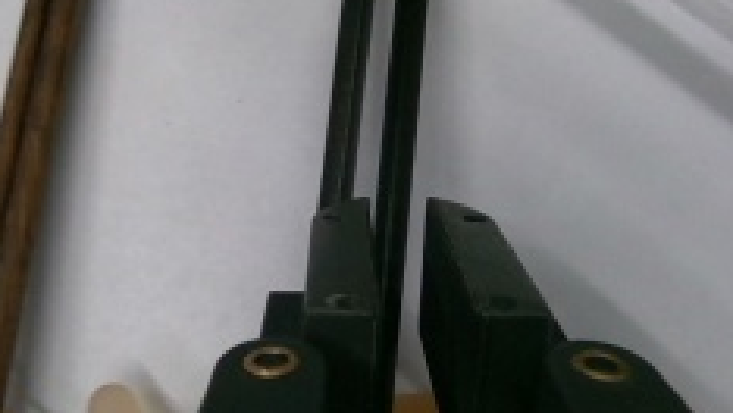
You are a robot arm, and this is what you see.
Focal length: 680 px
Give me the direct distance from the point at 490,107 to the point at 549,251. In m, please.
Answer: 0.031
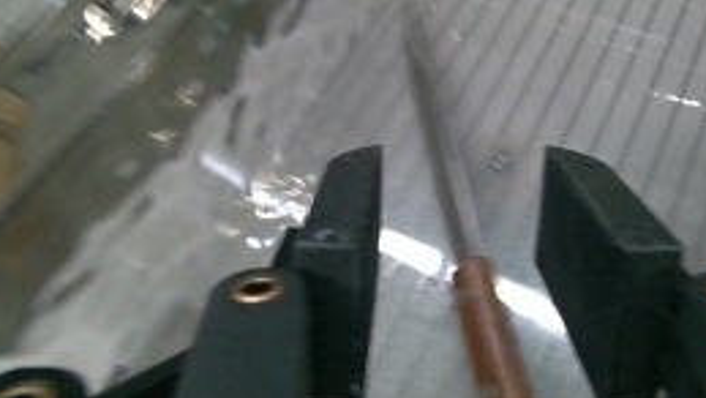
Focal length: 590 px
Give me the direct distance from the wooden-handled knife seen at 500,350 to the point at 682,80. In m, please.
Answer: 0.121
